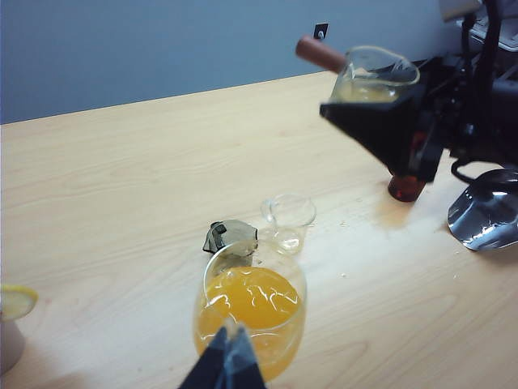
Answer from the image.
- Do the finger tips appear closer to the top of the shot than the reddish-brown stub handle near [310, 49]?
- No.
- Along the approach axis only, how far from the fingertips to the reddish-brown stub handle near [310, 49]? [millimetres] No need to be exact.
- Approx. 274 mm.
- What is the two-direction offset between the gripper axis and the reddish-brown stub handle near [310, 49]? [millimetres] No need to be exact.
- 45 mm right / 36 mm up.
